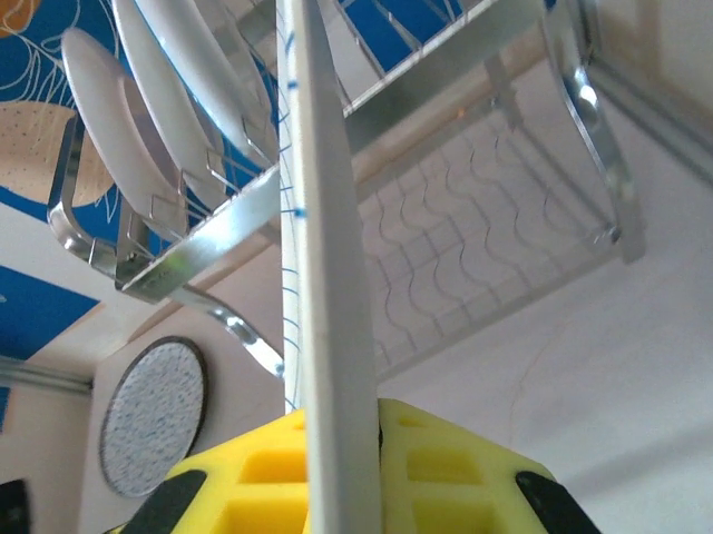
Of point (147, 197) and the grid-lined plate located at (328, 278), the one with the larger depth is point (147, 197).
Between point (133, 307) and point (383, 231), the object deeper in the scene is point (133, 307).
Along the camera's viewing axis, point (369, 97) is 26.2cm out.
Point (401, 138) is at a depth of 72.5cm.
